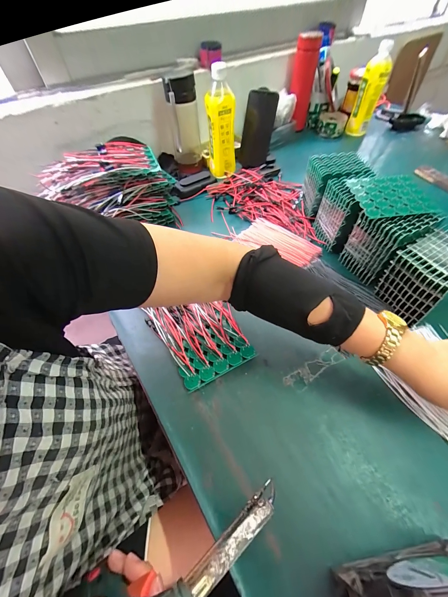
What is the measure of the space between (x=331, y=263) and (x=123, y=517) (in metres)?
0.506

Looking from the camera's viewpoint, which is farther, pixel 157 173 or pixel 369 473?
pixel 157 173

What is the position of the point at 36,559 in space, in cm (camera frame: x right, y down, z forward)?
(-14.2, 19.7, 18.4)

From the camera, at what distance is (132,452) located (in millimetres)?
349

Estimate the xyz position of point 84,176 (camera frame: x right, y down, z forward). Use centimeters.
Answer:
(-25.8, -22.5, 44.9)

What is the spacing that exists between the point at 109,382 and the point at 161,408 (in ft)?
0.240

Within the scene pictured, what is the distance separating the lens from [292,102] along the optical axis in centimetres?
69.3

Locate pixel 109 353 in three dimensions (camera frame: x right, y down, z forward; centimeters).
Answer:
(-20.2, 9.8, 43.0)

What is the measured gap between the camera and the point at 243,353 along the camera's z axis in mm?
348

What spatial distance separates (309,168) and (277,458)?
502 mm

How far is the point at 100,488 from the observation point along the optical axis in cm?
27.0

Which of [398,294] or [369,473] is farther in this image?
[398,294]

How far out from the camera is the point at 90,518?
24.6 centimetres

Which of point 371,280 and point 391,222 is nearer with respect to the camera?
point 391,222

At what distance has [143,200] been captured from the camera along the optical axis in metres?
0.515

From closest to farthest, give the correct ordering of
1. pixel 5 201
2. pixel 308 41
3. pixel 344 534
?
1. pixel 5 201
2. pixel 344 534
3. pixel 308 41

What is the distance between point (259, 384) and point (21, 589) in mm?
263

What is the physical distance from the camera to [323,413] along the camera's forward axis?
305 millimetres

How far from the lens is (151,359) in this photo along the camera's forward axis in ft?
1.149

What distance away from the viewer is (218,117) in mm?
534

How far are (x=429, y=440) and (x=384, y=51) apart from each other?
0.871m

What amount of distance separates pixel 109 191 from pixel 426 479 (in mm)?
619

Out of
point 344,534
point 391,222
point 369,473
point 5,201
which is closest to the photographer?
point 5,201
